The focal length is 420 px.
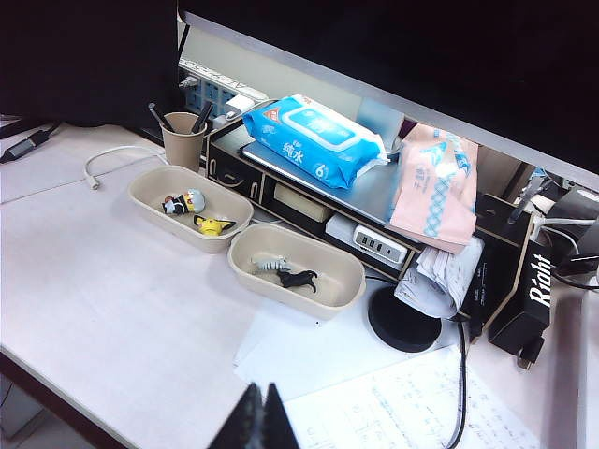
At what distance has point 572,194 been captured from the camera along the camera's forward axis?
86.3 centimetres

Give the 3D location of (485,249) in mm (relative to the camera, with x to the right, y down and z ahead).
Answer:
(267, 39, 632)

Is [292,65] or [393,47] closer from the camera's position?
[393,47]

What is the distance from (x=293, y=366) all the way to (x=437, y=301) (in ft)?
0.674

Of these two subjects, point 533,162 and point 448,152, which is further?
point 448,152

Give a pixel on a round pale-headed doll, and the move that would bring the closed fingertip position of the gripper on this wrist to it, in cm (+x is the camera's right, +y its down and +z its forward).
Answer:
(192, 198), offset (-16.7, -7.5, 56.9)

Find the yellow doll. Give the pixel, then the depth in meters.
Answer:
(214,224), 0.641 meters

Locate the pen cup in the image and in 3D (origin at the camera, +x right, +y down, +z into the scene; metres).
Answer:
(184, 141), at (-0.197, -0.134, 0.701)

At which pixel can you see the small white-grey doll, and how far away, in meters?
(268, 266), 0.612 meters

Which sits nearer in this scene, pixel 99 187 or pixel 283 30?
pixel 283 30

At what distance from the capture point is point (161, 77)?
69.5 cm

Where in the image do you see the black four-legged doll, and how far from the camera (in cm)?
(297,280), 60.8 cm

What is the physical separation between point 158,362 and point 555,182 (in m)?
0.893

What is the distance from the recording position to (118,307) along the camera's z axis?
0.534 m

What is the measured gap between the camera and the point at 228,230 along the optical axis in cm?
66.3

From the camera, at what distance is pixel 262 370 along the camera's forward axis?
50.6cm

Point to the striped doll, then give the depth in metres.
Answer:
(170,204), 0.659 metres

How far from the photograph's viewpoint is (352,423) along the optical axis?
48.0 cm

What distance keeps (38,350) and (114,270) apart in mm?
134

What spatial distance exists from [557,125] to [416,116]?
15.8 centimetres

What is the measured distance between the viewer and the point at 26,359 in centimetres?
46.4

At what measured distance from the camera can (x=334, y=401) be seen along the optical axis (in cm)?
49.5

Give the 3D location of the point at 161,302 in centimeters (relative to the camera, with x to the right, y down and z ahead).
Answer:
(-18.5, 10.3, 55.1)
